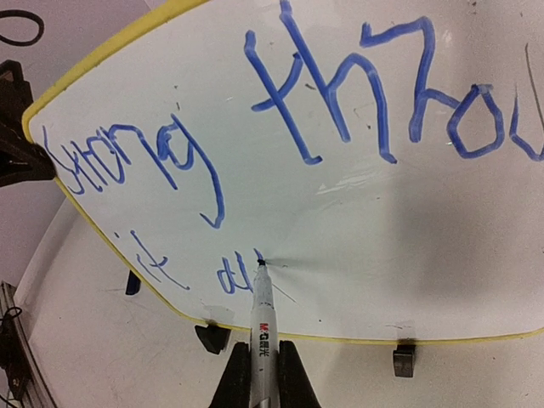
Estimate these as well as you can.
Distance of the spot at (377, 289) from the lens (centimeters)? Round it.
It's 14 cm away.
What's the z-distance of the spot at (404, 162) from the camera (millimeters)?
86 mm or so.
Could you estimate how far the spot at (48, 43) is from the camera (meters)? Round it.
About 0.44 m from the camera.
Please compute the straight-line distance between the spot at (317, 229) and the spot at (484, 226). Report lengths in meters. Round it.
My estimate is 0.07 m.
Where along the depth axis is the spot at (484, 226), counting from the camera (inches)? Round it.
Its depth is about 4 in.
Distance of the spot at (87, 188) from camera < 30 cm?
yes
